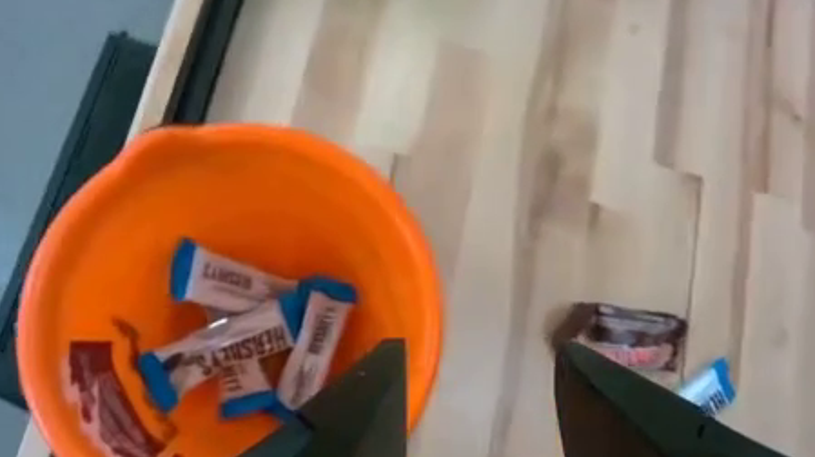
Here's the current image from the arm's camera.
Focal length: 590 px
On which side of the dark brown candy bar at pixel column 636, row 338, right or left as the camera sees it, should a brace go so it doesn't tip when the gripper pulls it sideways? left
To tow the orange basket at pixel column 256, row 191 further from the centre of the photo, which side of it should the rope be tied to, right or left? left
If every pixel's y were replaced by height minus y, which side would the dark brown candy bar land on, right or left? right
